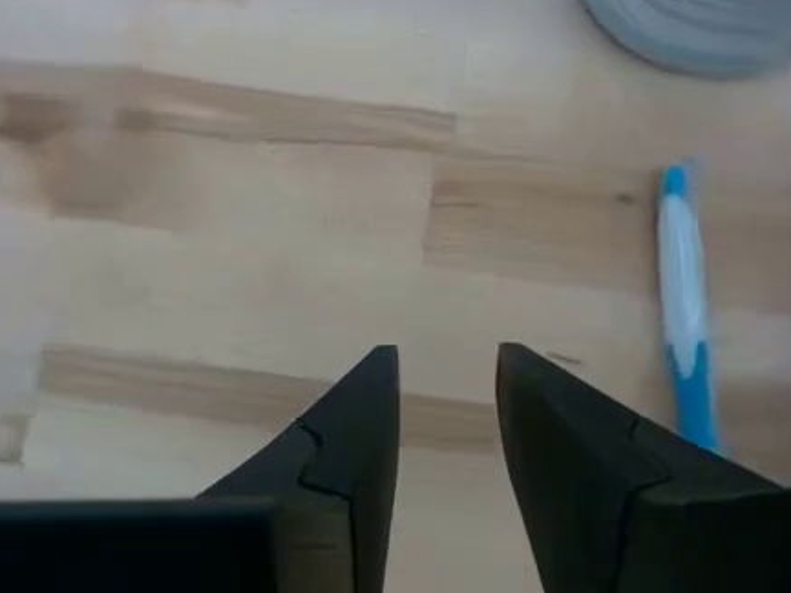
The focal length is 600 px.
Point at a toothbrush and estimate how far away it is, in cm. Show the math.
Pixel: (684, 318)
Endpoints: (661, 312), (706, 308)
Apparent size = √((706 - 661)² + (312 - 308)²) = 45 px
Real size ≈ 1.4 cm
Distance from the camera = focal length · real size / apparent size = 600 · 1.4 / 45 = 18.7 cm
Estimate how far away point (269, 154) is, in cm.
21.6
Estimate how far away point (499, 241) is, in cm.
20.9
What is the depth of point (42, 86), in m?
0.221
